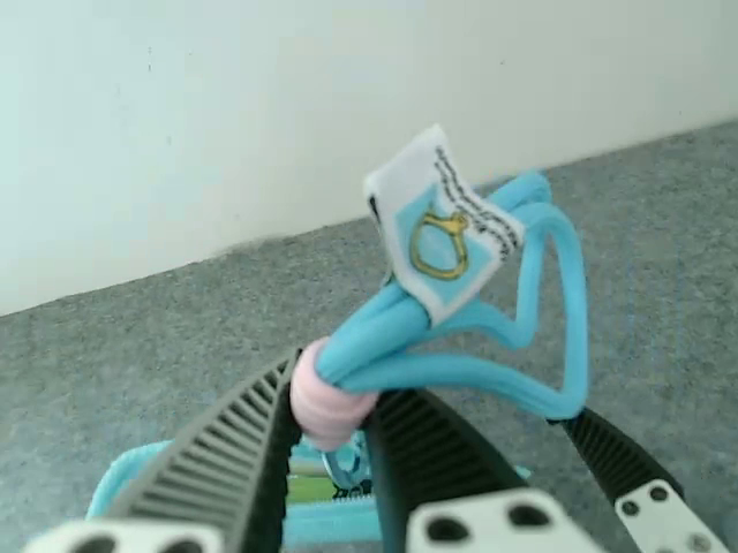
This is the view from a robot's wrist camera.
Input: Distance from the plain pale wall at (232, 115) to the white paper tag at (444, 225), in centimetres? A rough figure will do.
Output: 33 cm
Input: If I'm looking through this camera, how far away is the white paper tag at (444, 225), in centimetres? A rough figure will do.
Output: 10 cm
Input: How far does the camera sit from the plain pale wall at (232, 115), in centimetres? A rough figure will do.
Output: 38 cm
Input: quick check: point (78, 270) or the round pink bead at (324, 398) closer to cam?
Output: the round pink bead at (324, 398)
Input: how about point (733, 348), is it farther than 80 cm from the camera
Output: no
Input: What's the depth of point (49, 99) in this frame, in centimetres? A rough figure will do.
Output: 34 cm
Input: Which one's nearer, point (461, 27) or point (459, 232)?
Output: point (459, 232)
